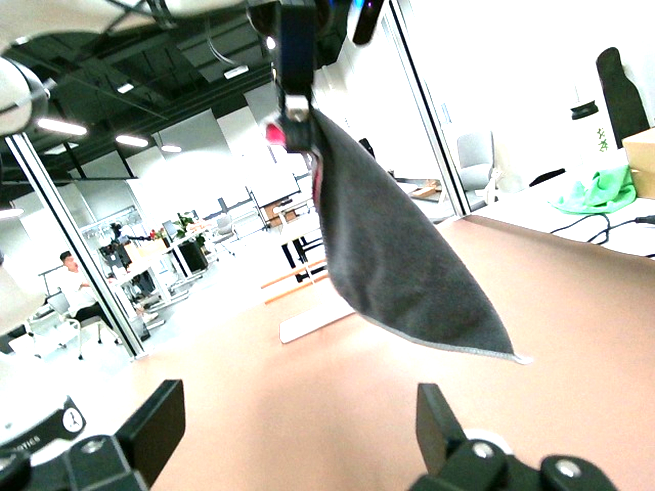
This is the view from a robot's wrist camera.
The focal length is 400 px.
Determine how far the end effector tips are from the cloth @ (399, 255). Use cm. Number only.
16.1
